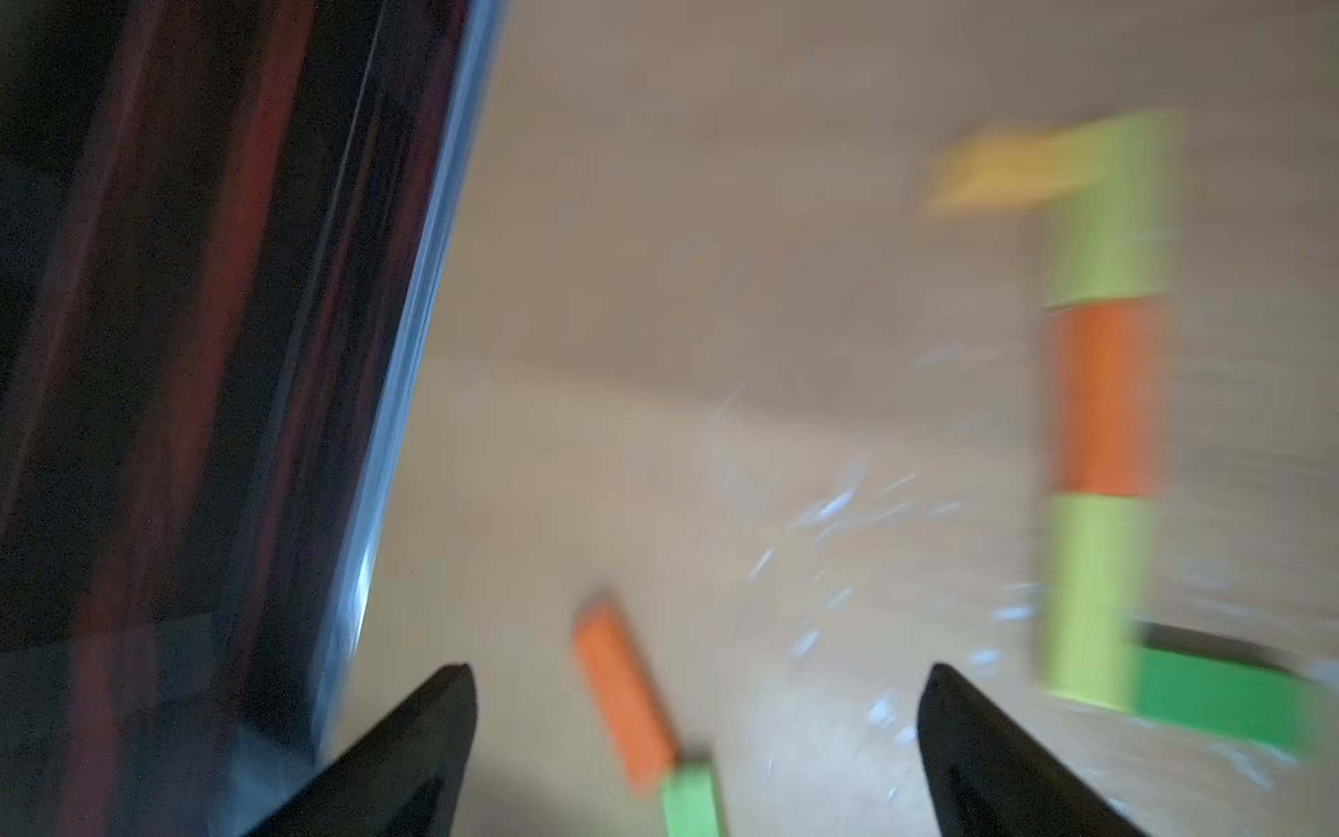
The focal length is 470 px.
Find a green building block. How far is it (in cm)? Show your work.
Pixel: (690, 800)
Edges: (662, 806), (717, 797)
Apparent size = sqrt((717 - 662)**2 + (806 - 797)**2) = 56 px
Real size ~ 3.0 cm
Distance from the camera = focal length * real size / apparent size = 470 * 3.0 / 56 = 25.2 cm
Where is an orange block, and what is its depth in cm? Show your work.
Pixel: (602, 643)
Edges: (598, 705), (650, 683)
Apparent size = sqrt((650 - 598)**2 + (705 - 683)**2) = 56 px
Real size ~ 3.1 cm
Distance from the camera = focal length * real size / apparent size = 470 * 3.1 / 56 = 26.0 cm
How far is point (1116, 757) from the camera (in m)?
0.22
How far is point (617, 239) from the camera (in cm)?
31.4
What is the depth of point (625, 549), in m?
0.29
